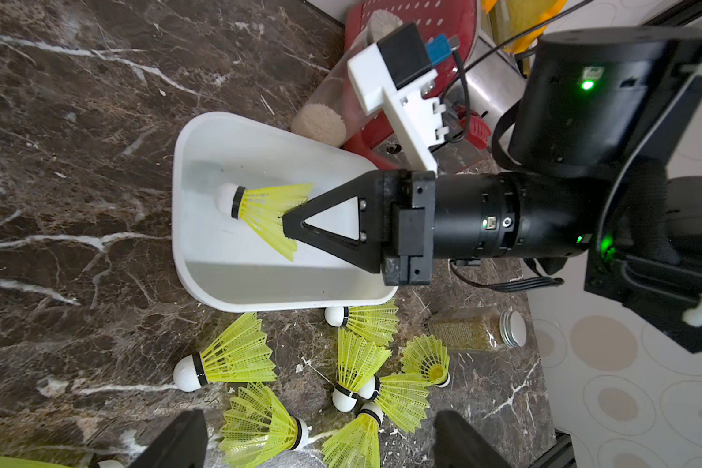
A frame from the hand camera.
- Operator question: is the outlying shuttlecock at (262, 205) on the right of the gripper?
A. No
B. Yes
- A
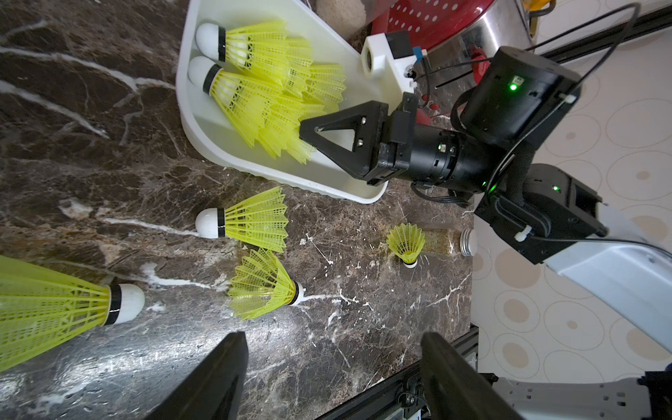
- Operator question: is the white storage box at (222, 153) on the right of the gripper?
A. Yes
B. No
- B
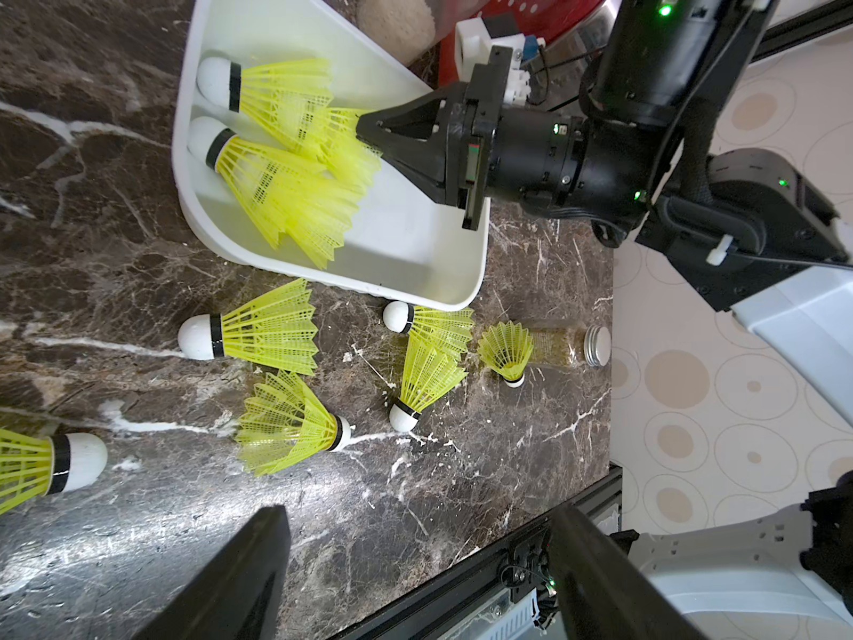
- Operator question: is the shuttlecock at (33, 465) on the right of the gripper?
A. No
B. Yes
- A
